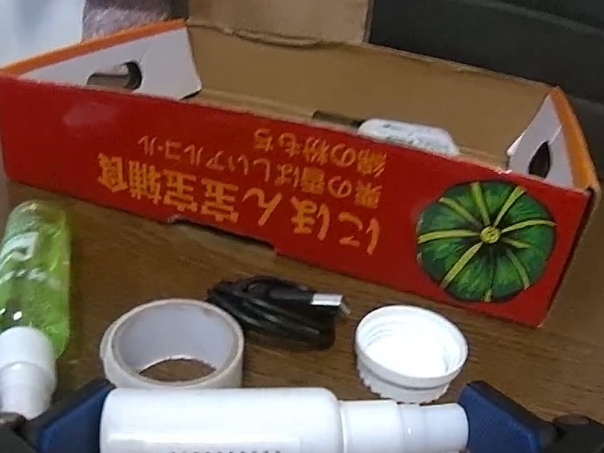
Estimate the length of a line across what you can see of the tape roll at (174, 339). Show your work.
Actual size: about 4.8 cm
Edges: (100, 346), (244, 343)
Size in pixels = sqrt((244 - 100)^2 + (346 - 343)^2) = 144 px
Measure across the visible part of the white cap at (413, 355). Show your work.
Actual size: about 4.1 cm
Edges: (353, 340), (462, 368)
Size in pixels = sqrt((462 - 353)^2 + (368 - 340)^2) = 113 px
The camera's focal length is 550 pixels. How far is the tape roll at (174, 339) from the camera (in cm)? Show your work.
Distance = focal length * actual size / size in pixels = 550 * 4.8 / 144 = 18.3 cm
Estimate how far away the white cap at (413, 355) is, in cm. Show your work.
Distance = focal length * actual size / size in pixels = 550 * 4.1 / 113 = 20.0 cm
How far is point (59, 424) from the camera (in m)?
0.10
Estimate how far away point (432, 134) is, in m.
0.32
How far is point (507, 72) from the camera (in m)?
0.42
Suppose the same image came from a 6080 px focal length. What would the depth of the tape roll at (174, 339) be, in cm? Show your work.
Distance = focal length * actual size / size in pixels = 6080 * 4.8 / 144 = 202.7 cm
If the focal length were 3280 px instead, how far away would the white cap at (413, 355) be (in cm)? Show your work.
Distance = focal length * actual size / size in pixels = 3280 * 4.1 / 113 = 119.0 cm
